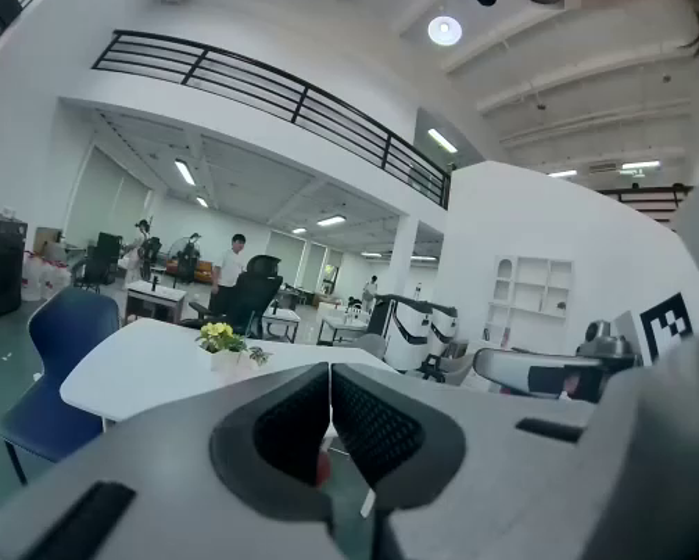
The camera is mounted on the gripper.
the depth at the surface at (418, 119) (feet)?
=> Depth: 11.7 feet.
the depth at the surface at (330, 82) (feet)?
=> Depth: 7.9 feet.
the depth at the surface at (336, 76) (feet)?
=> Depth: 8.0 feet.
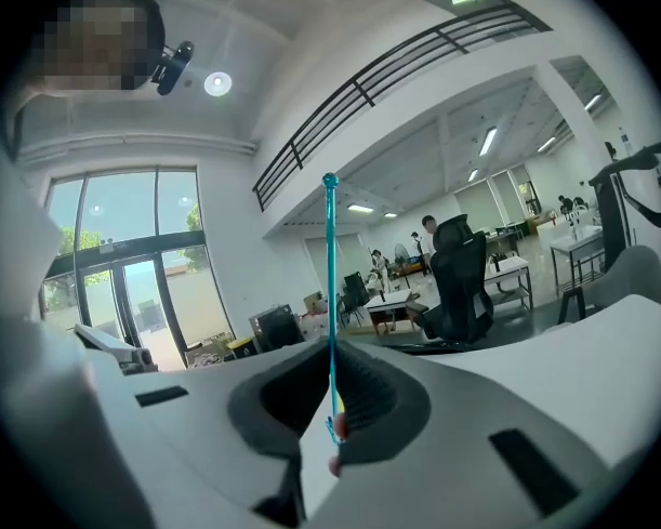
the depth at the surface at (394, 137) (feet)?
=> Depth: 5.3 feet.
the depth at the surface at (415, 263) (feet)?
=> Depth: 17.0 feet.
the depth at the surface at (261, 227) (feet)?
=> Depth: 11.2 feet.
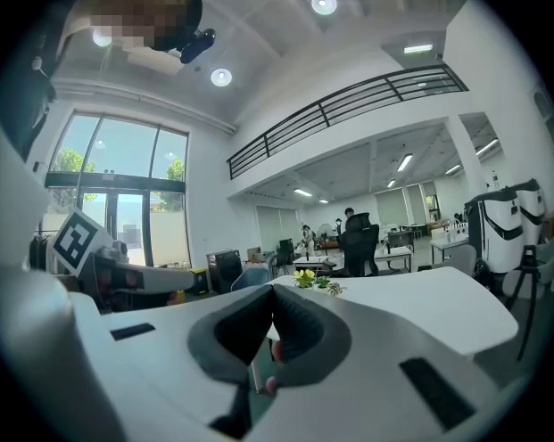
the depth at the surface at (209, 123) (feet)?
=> Depth: 10.7 feet.
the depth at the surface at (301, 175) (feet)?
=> Depth: 11.7 feet.
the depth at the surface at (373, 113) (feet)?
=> Depth: 5.1 feet.
